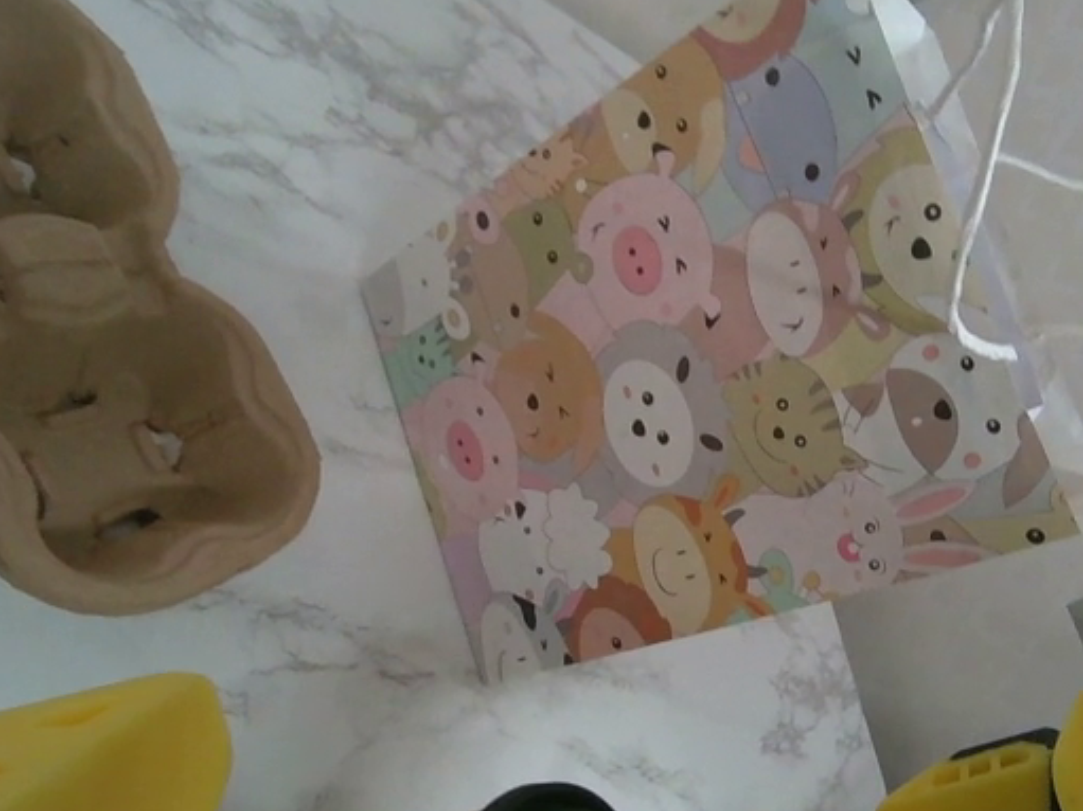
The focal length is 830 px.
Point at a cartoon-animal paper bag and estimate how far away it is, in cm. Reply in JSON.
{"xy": [691, 405], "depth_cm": 31.7}
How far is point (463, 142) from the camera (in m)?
0.519
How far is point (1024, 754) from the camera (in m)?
0.278
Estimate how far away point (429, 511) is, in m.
0.406
